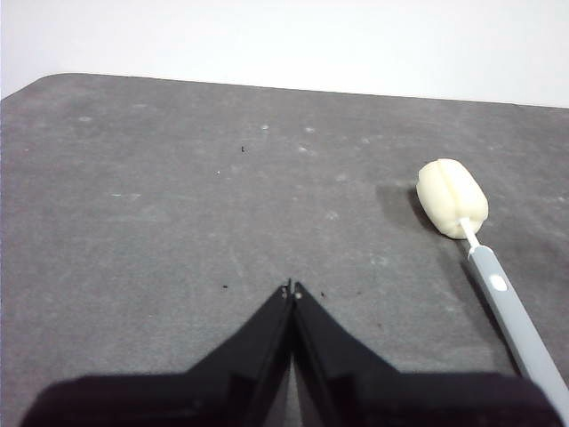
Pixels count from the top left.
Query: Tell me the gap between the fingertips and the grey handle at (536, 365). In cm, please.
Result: 19.5 cm
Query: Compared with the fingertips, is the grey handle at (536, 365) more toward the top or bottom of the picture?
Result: bottom
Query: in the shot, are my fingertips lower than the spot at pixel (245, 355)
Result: no
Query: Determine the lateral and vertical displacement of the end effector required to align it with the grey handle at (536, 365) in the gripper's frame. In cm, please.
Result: right: 14.8 cm, down: 9.9 cm
